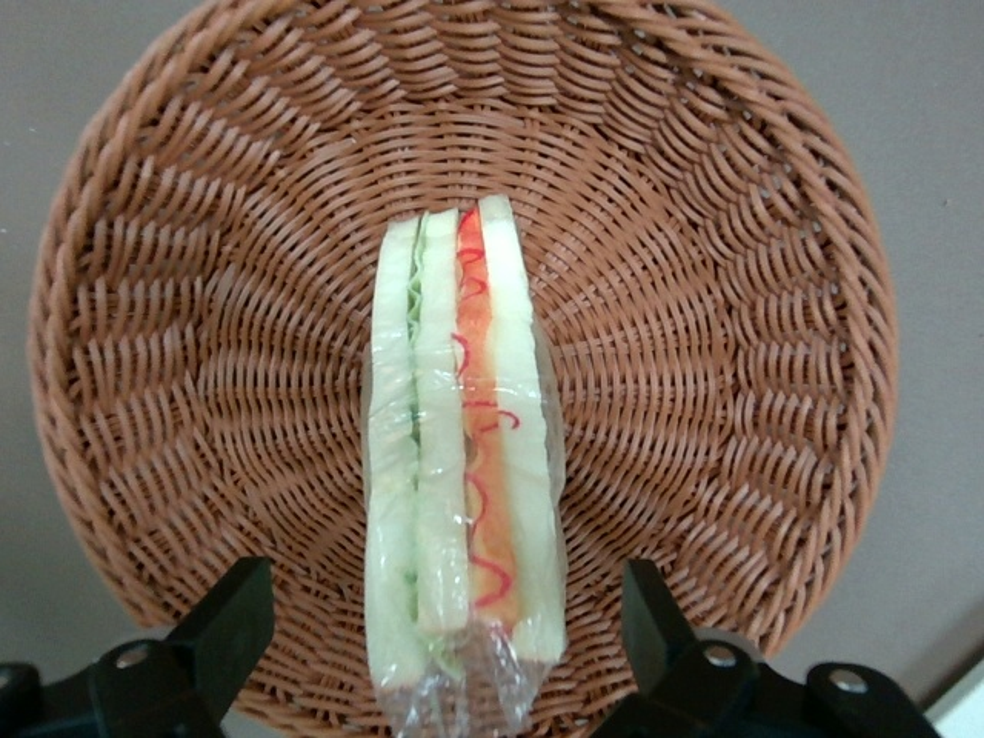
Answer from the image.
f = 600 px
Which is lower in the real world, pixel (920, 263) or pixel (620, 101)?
pixel (920, 263)

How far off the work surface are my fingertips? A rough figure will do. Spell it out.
ten centimetres

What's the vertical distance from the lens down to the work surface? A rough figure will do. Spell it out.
twenty-five centimetres

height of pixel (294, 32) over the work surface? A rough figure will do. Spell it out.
five centimetres

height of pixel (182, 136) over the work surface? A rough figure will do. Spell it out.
four centimetres

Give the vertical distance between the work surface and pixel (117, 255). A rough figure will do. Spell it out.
four centimetres

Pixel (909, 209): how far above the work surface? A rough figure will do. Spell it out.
zero centimetres

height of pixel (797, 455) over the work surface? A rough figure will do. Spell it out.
four centimetres

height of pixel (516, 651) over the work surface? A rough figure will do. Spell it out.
twelve centimetres

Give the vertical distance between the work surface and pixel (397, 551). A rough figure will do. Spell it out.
eleven centimetres

